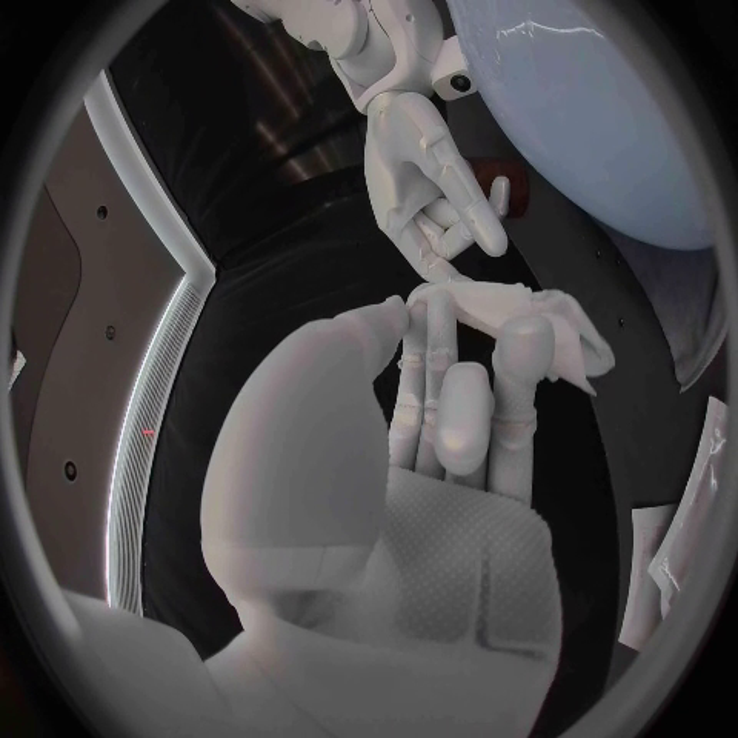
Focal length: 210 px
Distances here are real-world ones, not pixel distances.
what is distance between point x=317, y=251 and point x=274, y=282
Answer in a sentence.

I'd say 0.246 meters.

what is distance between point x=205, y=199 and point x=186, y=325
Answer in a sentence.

I'd say 0.636 meters.

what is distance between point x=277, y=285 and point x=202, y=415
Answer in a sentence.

I'd say 0.624 meters.

